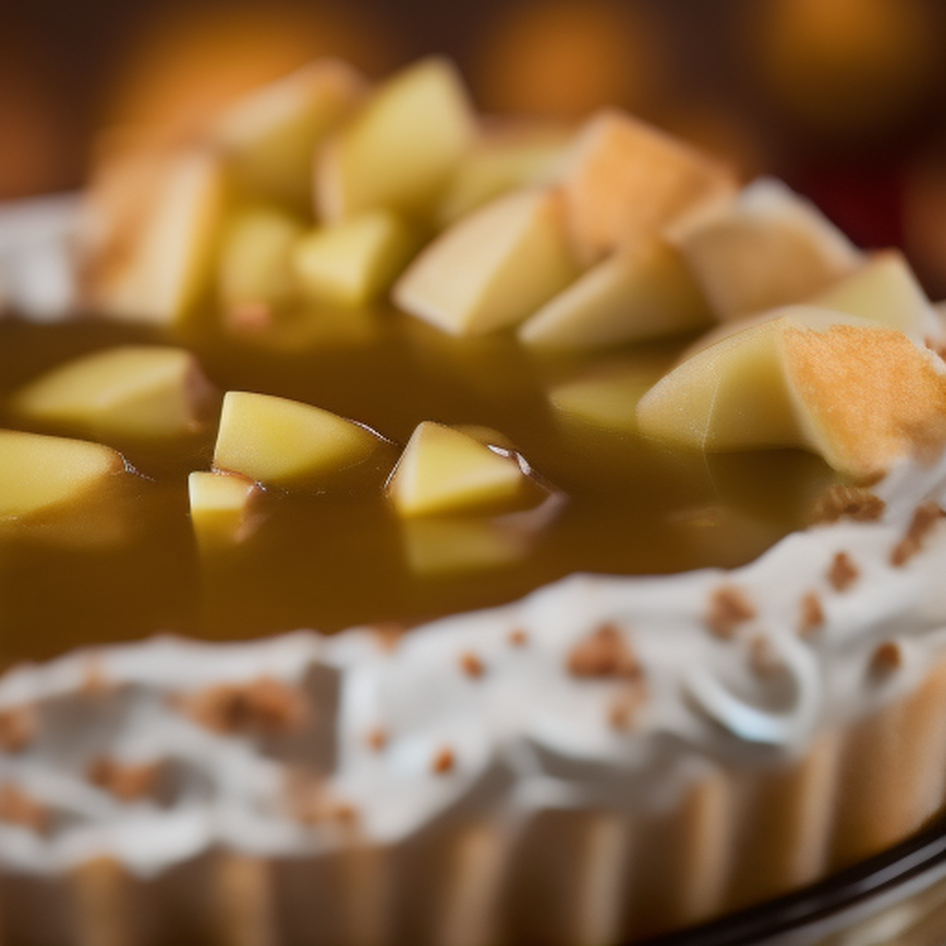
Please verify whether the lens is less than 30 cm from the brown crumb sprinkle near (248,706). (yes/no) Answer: yes
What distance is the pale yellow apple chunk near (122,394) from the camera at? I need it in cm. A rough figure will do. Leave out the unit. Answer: 25
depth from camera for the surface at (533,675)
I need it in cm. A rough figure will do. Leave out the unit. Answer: 19
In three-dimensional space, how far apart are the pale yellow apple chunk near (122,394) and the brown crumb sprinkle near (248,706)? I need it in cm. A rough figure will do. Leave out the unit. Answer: 7
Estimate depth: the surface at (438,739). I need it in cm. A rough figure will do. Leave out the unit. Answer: 19
